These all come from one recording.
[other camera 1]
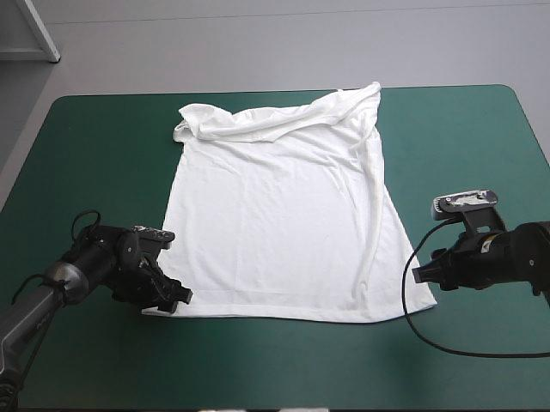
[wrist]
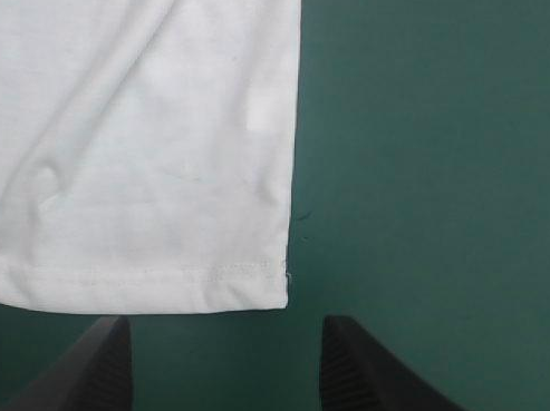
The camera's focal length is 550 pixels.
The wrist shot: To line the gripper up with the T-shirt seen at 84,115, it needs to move 6.5 cm left.
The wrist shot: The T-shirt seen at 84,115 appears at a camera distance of 26.8 cm.
